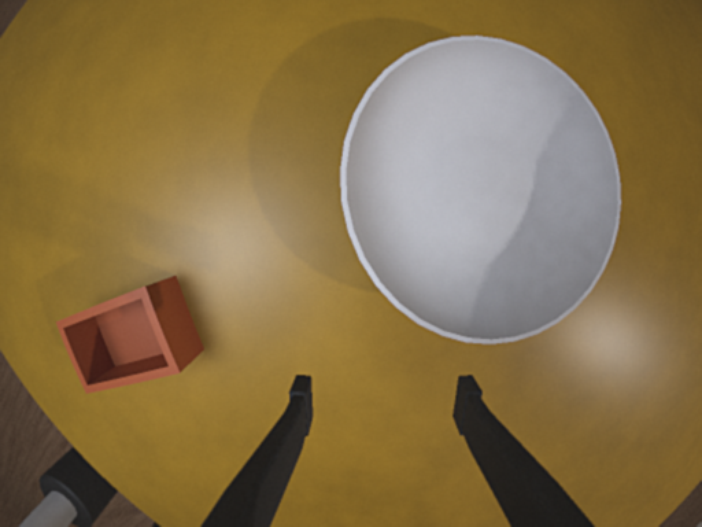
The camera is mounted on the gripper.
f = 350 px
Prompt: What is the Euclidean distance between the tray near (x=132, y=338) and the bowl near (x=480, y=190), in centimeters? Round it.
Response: 29 centimeters.

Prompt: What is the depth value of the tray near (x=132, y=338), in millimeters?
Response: 240 millimeters.

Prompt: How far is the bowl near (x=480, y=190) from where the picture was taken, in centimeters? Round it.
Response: 23 centimeters.

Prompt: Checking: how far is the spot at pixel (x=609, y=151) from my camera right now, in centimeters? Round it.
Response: 18 centimeters.

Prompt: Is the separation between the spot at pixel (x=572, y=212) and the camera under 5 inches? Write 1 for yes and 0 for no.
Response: 0

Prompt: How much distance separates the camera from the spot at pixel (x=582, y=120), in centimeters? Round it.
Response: 19 centimeters.

